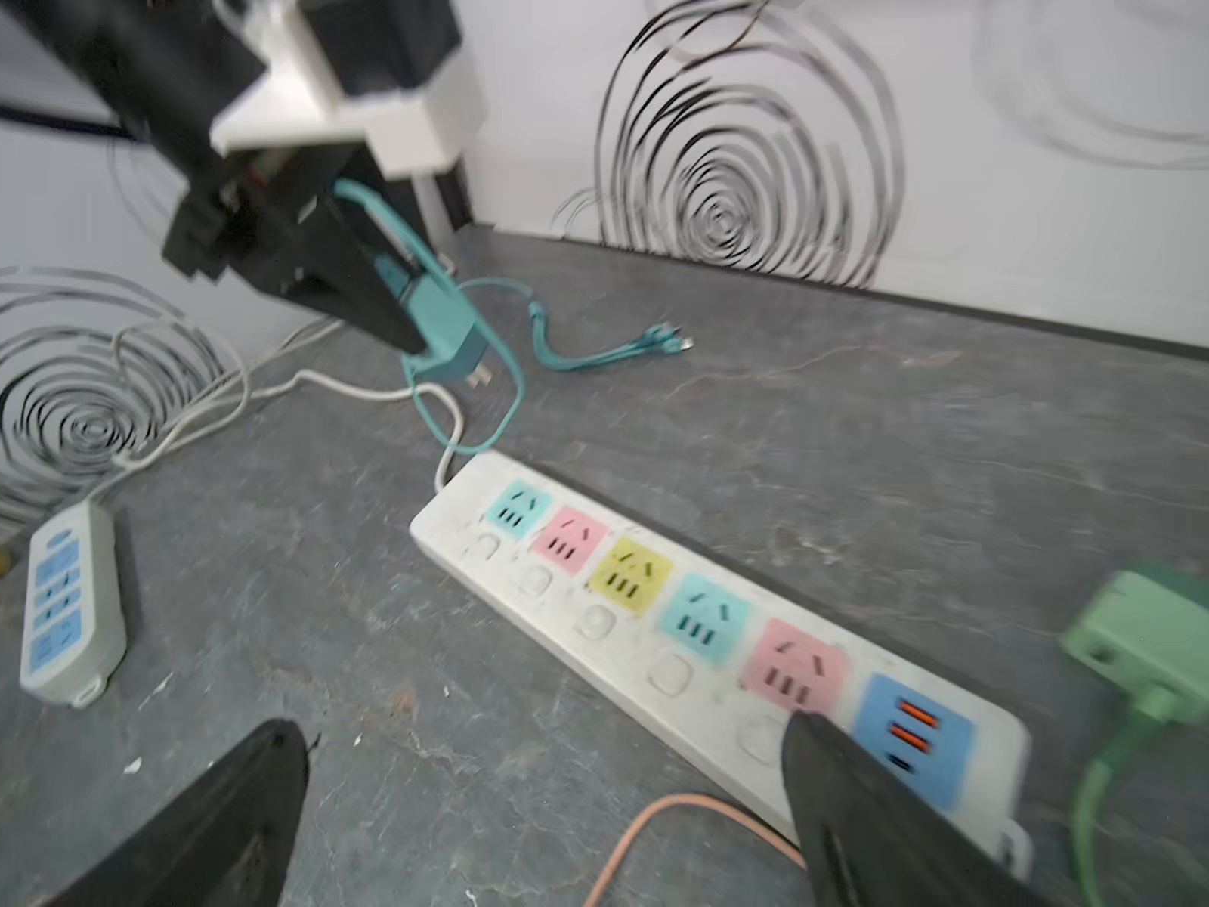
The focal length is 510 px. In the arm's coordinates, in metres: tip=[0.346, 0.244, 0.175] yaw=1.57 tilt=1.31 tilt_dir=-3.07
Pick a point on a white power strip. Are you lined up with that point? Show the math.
White power strip: at (706, 656)
Spot straight below the gripper: (648, 906)
Offset right in the picture ~ 0.040 m
Offset up in the picture ~ 0.077 m
Picture right, in the arm's axes = (cos(yaw), sin(yaw)) = (cos(1.57), sin(1.57)) = (0.001, 1.000)
Picture up, in the arm's axes = (-sin(yaw), cos(yaw)) = (-1.000, 0.001)
Move = offset right * picture right + offset up * picture up = 0.040 * (0.001, 1.000) + 0.077 * (-1.000, 0.001) = (-0.077, 0.040) m
New position = tip + move = (0.346, 0.244) + (-0.077, 0.040) = (0.269, 0.284) m
Distance to move = sqrt((-0.077)**2 + 0.040**2) = 0.087 m
Lined up (within 0.02 m)? 0.087 >= 0.02, so no
